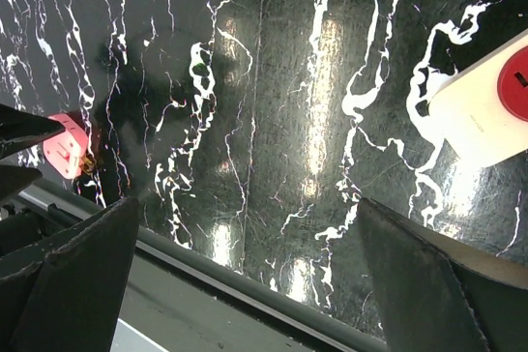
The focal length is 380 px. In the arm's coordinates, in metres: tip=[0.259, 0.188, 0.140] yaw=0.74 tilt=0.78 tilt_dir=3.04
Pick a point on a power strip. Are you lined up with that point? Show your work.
Power strip: pixel (495, 110)
Spot straight below the gripper: (354, 134)
Offset right in the picture ≈ 0.077 m
Offset up in the picture ≈ 0.029 m
Picture right, in the arm's axes = (cos(yaw), sin(yaw)) = (cos(0.74), sin(0.74)) = (0.738, 0.674)
Picture up, in the arm's axes = (-sin(yaw), cos(yaw)) = (-0.674, 0.738)
Move = offset right * picture right + offset up * picture up = 0.077 * (0.738, 0.674) + 0.029 * (-0.674, 0.738) = (0.037, 0.073) m
Goal = tip + move = (0.259, 0.188) + (0.037, 0.073) = (0.296, 0.261) m
Distance to move = sqrt(0.037^2 + 0.073^2) = 0.082 m
Lined up (within 0.02 m)? 0.082 >= 0.02, so no
